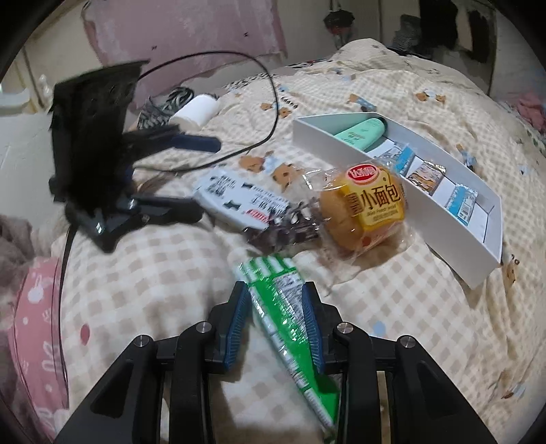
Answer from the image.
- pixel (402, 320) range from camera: 10.9 cm.
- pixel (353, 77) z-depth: 46.1 cm.
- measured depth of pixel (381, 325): 10.9 cm.
